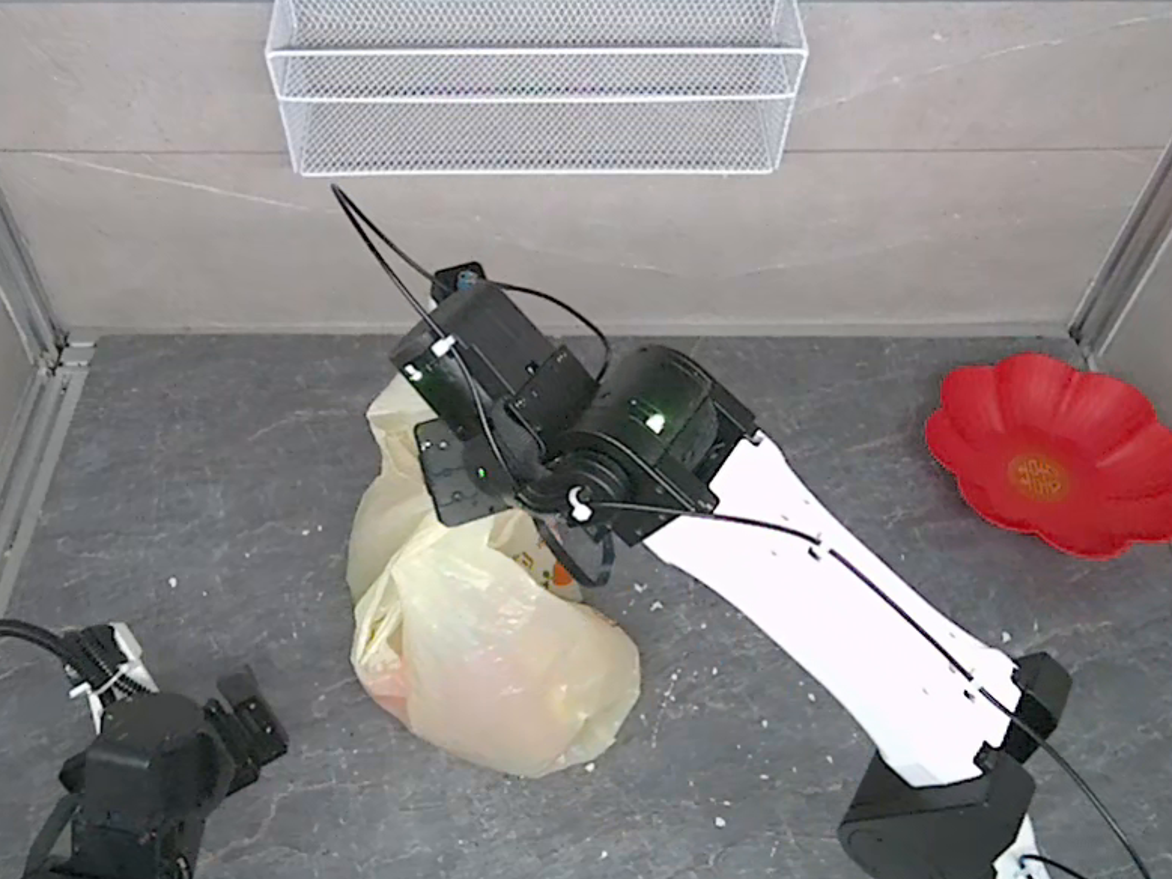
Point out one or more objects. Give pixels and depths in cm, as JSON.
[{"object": "red flower-shaped plastic plate", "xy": [1071, 458], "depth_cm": 112.3}, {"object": "white wire mesh basket", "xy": [704, 86], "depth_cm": 89.8}]
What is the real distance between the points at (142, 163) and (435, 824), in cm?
69.2
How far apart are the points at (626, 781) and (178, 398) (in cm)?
61.8
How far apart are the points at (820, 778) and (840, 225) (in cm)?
57.3
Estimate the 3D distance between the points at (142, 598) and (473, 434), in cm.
59.5
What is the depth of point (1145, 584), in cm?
103.7
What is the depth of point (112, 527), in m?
1.073
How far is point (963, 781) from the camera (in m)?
0.502
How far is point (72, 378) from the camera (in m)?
1.222
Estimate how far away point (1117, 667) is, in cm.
97.5
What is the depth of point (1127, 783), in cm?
91.6
